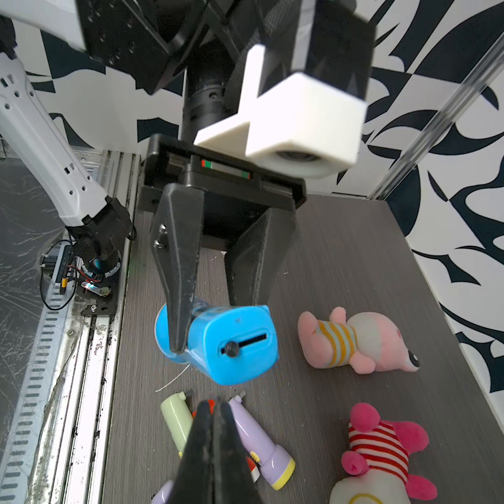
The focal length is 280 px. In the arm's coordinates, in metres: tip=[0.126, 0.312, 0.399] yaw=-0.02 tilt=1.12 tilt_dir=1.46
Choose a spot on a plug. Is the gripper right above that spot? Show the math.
Plug: at (229, 347)
Going straight down, the gripper lands at: (168, 467)
Gap right in the image ≈ 0.005 m
Gap up in the image ≈ 0.027 m
Image right, in the arm's axes = (cos(yaw), sin(yaw)) = (cos(-0.02), sin(-0.02)) = (1.000, -0.020)
Image up, in the arm's axes = (-sin(yaw), cos(yaw)) = (0.020, 1.000)
Move = gap right × image right + gap up × image up = 0.005 × (1.000, -0.020) + 0.027 × (0.020, 1.000) = (0.006, 0.027) m
New position = tip + move = (0.126, 0.312) + (0.006, 0.027) = (0.132, 0.339) m
Distance to move = √(0.006² + 0.027²) = 0.028 m
Lined up (within 0.02 m)? 0.028 ≥ 0.02, so no
